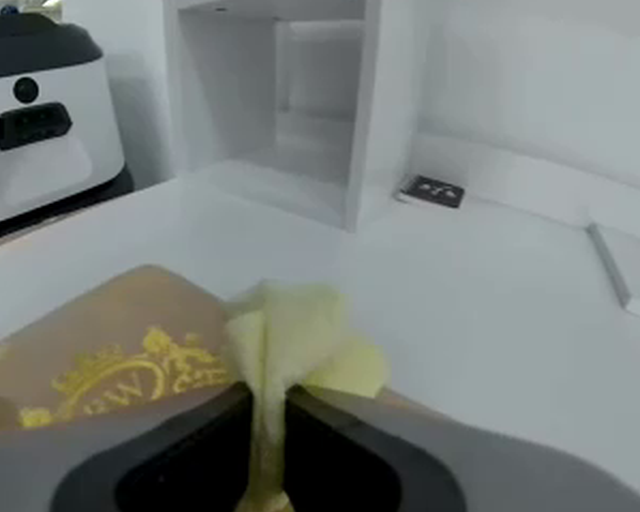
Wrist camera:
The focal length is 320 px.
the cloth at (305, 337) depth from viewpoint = 10.8 centimetres
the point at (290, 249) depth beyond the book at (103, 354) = 18.7 centimetres
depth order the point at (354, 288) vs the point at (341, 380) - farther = the point at (354, 288)
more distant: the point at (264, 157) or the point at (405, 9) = the point at (264, 157)
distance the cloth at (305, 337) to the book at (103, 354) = 9.9 centimetres
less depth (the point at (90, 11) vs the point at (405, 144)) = the point at (405, 144)
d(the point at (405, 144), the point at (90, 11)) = 117.1 centimetres
